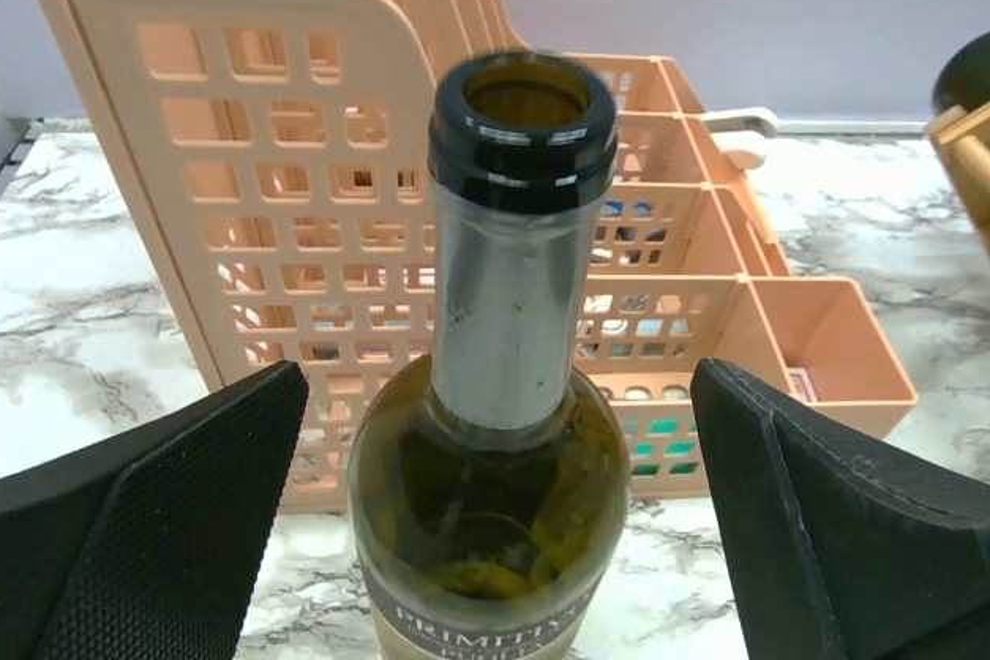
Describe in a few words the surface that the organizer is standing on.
A white, grey-veined marble-look surface

How far is the fingertip position from the bottle at column 509, row 264, in mm? A rough figure will do.
I estimate 49 mm.

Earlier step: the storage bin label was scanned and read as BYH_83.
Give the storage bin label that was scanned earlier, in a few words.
The label was BYH_83

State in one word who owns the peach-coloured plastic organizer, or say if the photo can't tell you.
Unknown

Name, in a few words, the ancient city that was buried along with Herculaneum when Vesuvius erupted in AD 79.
The Roman city of Pompeii

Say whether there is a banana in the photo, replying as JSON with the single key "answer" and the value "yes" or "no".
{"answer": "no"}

